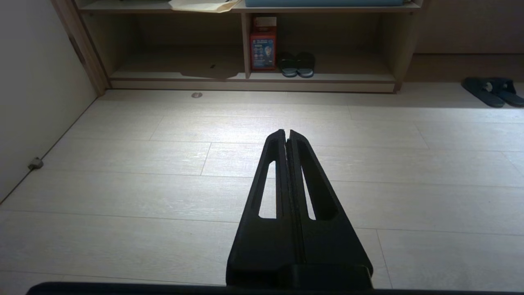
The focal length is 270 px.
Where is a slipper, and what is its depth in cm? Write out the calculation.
Location: (479, 86)
Edges: (469, 77), (504, 102)
Apparent size = sqrt((504 - 469)^2 + (102 - 77)^2) = 43 px
Real size: about 22.5 cm
Depth = focal length * real size / apparent size = 270 * 22.5 / 43 = 141.3 cm
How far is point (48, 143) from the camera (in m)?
1.151
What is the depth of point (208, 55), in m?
1.672
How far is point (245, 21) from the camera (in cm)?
124.4
